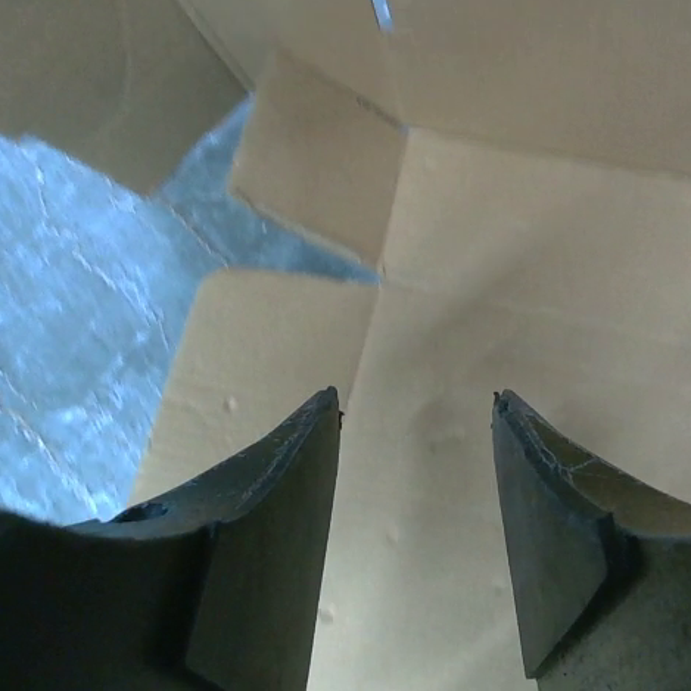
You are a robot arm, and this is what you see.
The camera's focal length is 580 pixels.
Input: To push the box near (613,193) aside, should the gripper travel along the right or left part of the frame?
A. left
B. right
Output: B.
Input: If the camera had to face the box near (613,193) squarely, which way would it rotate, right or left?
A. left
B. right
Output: B.
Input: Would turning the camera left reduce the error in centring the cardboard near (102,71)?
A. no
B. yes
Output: B.
